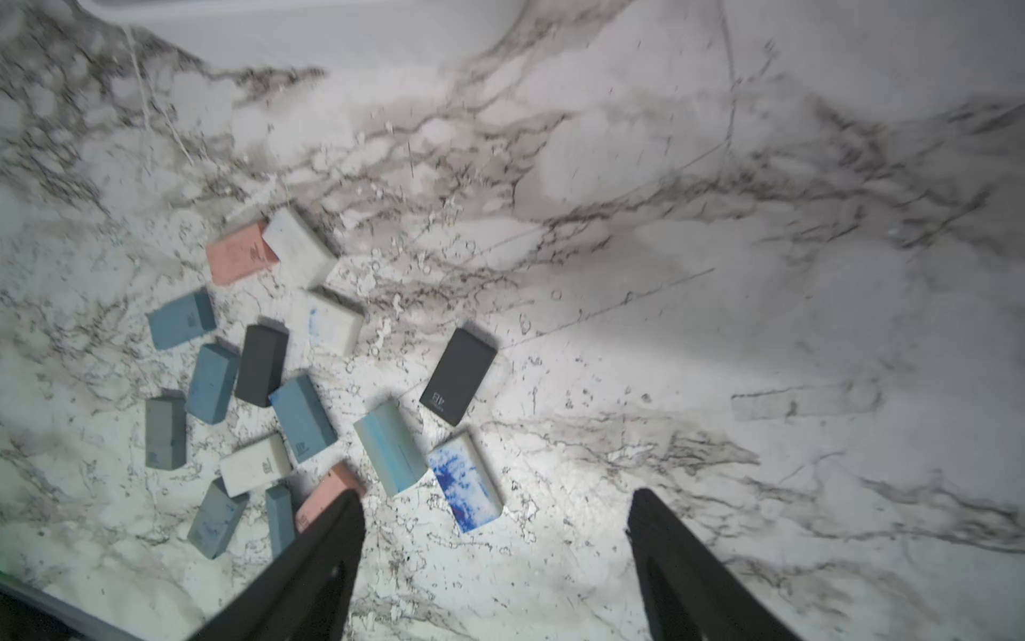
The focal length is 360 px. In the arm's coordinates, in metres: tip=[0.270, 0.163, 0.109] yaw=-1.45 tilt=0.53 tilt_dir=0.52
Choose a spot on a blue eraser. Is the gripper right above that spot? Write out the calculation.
Blue eraser: pixel (183, 319)
Where the gripper would land: (543, 416)
Error right in the image ≈ -0.239 m
Error up in the image ≈ 0.047 m
Image right, in the arm's axes = (cos(yaw), sin(yaw)) = (cos(-1.45), sin(-1.45)) = (0.121, -0.993)
Image up, in the arm's axes = (-sin(yaw), cos(yaw)) = (0.993, 0.121)
Move = error right × image right + error up × image up = -0.239 × (0.121, -0.993) + 0.047 × (0.993, 0.121) = (0.018, 0.243) m
New position = tip + move = (0.270, 0.163) + (0.018, 0.243) = (0.288, 0.406) m
Distance to move = √(0.018² + 0.243²) = 0.244 m
Lined up (within 0.02 m)? 0.244 ≥ 0.02, so no
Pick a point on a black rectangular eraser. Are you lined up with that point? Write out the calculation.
Black rectangular eraser: pixel (467, 357)
Where the gripper would land: (543, 416)
Error right in the image ≈ -0.041 m
Error up in the image ≈ 0.030 m
Image right, in the arm's axes = (cos(yaw), sin(yaw)) = (cos(-1.45), sin(-1.45)) = (0.121, -0.993)
Image up, in the arm's axes = (-sin(yaw), cos(yaw)) = (0.993, 0.121)
Move = error right × image right + error up × image up = -0.041 × (0.121, -0.993) + 0.030 × (0.993, 0.121) = (0.025, 0.044) m
New position = tip + move = (0.270, 0.163) + (0.025, 0.044) = (0.295, 0.207) m
Distance to move = √(0.025² + 0.044²) = 0.051 m
Lined up (within 0.02 m)? 0.051 ≥ 0.02, so no
